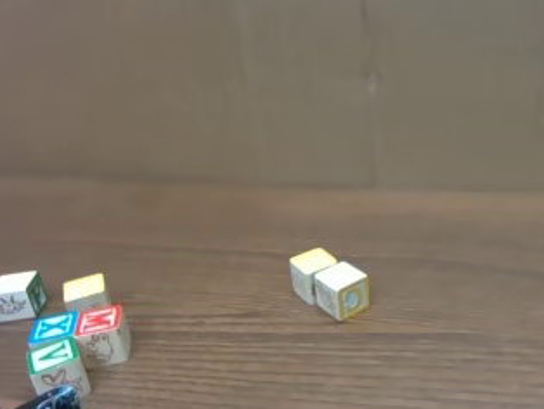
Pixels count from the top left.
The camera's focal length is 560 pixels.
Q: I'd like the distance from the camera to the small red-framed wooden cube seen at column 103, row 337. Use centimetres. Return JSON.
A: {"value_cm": 39.0}
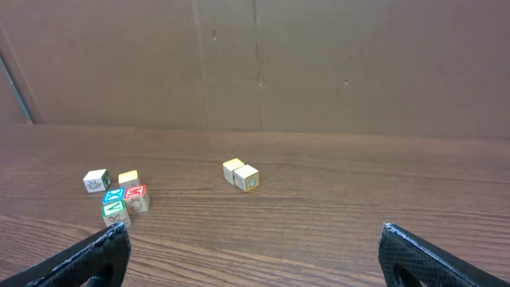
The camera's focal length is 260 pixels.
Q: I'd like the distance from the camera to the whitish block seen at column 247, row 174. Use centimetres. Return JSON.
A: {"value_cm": 41.9}
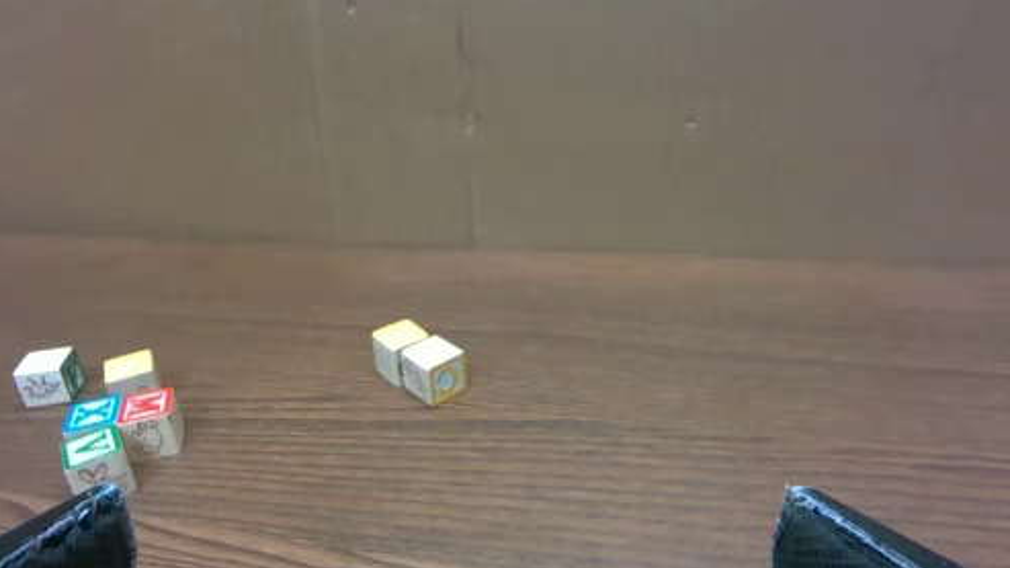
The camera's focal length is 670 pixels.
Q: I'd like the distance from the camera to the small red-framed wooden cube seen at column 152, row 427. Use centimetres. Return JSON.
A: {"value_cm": 39.1}
